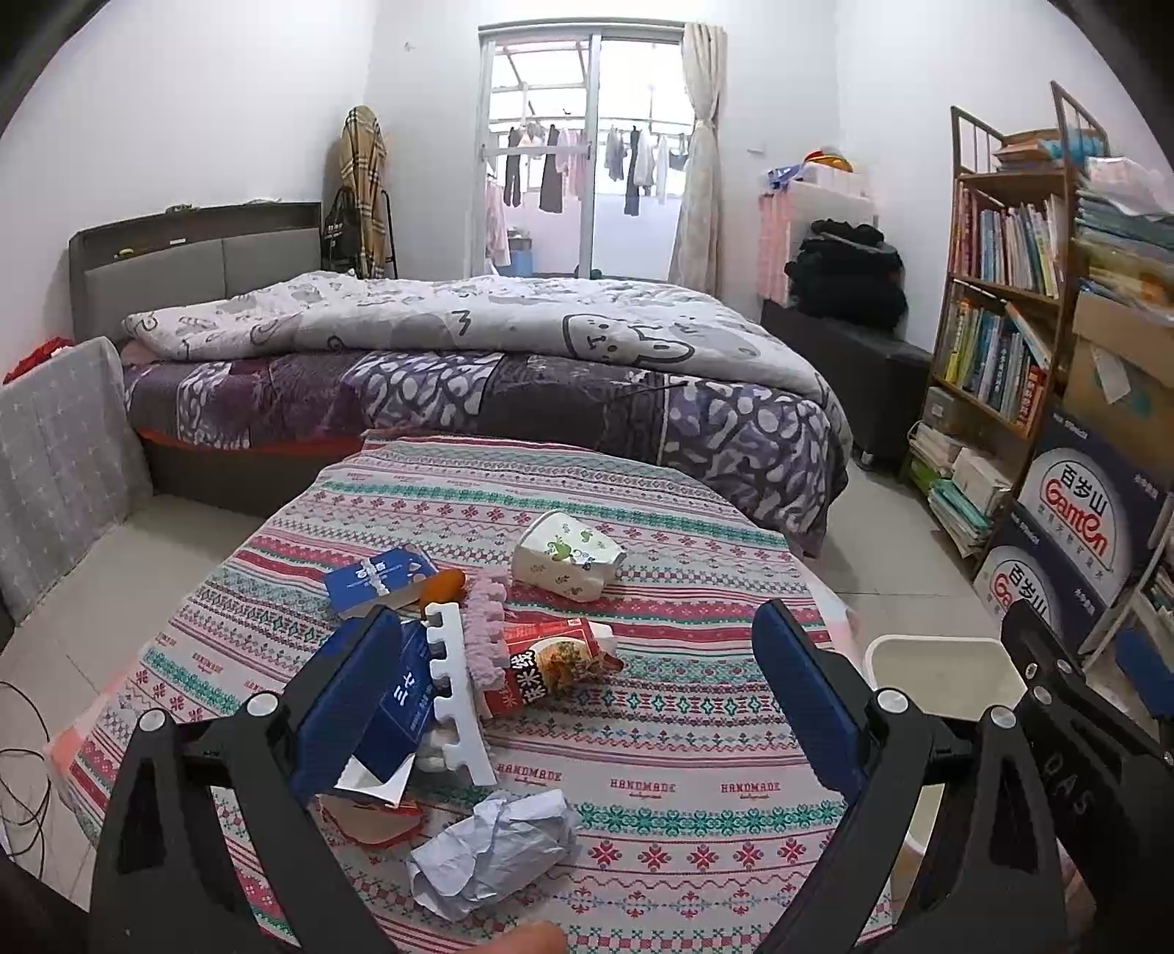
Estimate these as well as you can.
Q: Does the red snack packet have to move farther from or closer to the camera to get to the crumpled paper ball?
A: closer
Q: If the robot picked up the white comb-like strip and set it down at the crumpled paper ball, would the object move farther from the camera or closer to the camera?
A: closer
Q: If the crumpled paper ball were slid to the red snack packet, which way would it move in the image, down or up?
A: up
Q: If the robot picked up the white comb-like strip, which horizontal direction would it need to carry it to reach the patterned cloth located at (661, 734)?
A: right
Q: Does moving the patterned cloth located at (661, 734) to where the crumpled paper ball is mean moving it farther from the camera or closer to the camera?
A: closer
